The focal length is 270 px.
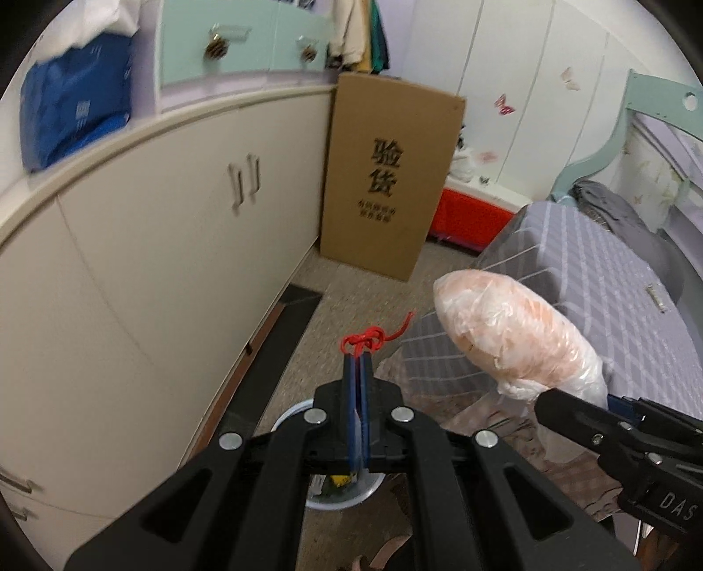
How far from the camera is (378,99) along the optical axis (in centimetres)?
71.8

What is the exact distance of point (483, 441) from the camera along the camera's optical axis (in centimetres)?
6.1

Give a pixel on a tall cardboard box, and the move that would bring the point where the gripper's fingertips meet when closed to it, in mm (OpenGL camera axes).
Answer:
[391, 176], offset (138, 459, -778)

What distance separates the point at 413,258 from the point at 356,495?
927 mm

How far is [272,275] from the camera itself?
858 mm

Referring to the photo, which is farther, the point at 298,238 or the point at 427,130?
the point at 298,238

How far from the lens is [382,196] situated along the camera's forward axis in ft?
3.195

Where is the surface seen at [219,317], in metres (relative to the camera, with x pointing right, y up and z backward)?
(-0.332, -0.059, -0.611)

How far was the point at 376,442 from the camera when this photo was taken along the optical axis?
68 millimetres

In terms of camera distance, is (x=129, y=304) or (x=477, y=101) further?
(x=477, y=101)

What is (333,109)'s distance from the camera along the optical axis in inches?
32.43

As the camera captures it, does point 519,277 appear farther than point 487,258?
No

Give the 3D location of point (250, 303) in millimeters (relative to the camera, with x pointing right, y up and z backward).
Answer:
(-306, -29, -762)

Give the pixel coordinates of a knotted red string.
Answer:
[367, 339]

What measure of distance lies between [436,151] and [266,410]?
1.010 metres

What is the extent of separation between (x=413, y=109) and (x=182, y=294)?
83.7 cm

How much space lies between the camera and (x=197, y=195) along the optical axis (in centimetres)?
40.1

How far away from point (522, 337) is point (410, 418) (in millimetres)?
60

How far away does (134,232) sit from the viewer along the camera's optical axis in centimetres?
28.9
